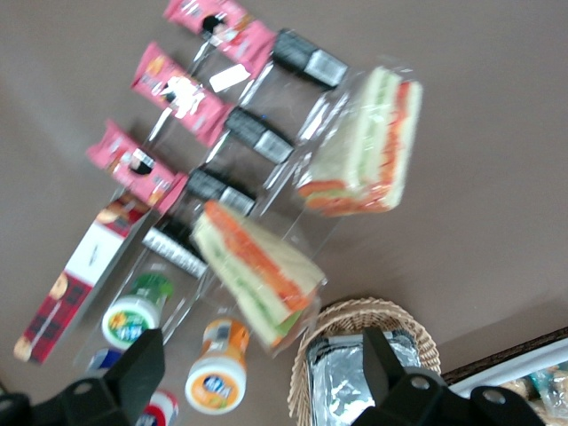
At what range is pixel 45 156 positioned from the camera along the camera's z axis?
0.479 m

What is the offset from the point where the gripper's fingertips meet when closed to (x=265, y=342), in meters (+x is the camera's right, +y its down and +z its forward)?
(-0.008, 0.052, 0.124)

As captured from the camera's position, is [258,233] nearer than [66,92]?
Yes

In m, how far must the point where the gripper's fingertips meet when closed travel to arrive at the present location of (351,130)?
0.177

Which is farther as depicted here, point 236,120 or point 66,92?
point 66,92

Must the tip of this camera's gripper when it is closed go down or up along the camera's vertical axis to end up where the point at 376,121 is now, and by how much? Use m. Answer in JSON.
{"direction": "up", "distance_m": 0.129}

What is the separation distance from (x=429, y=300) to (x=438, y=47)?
38.4 cm

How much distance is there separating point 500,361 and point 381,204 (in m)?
0.515

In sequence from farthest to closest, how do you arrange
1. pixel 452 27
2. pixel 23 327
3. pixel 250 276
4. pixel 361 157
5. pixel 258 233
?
pixel 23 327
pixel 452 27
pixel 258 233
pixel 250 276
pixel 361 157

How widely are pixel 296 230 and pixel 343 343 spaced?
0.177m

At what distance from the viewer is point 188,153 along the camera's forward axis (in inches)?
19.01

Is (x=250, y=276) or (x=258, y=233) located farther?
(x=258, y=233)

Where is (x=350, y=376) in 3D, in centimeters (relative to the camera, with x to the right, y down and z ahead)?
(8.7, 22.7, 47.4)

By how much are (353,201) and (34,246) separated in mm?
509

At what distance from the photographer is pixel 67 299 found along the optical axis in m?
0.416

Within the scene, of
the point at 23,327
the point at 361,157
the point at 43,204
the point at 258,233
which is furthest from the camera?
the point at 23,327

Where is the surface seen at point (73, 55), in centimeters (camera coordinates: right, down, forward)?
(-28.2, -20.8, 44.5)

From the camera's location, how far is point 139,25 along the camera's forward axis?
1.439ft

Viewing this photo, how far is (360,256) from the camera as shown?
53.7 centimetres

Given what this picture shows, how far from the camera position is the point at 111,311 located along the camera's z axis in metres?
0.360

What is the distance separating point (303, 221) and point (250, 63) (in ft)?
0.757

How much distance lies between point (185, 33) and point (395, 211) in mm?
385

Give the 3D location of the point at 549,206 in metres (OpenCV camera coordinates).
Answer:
(0.407, -0.011, 0.526)

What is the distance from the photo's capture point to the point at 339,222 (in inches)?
20.47

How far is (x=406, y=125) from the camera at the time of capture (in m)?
0.290

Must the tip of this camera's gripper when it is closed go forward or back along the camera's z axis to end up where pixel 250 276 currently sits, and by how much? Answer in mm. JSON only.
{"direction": "forward", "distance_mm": 145}

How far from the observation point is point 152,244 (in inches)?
14.51
